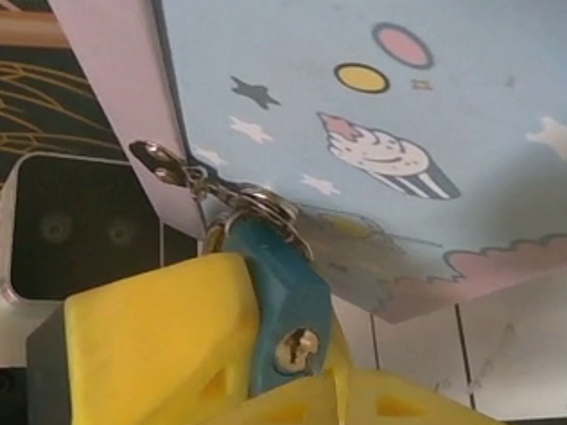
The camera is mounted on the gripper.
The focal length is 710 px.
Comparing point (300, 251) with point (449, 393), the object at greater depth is point (449, 393).
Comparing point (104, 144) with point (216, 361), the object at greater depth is point (104, 144).
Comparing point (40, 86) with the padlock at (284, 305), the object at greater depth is point (40, 86).
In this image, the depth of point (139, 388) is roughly 114 millimetres.
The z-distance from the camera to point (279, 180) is 111 millimetres.
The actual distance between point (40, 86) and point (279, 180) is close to 743 millimetres.
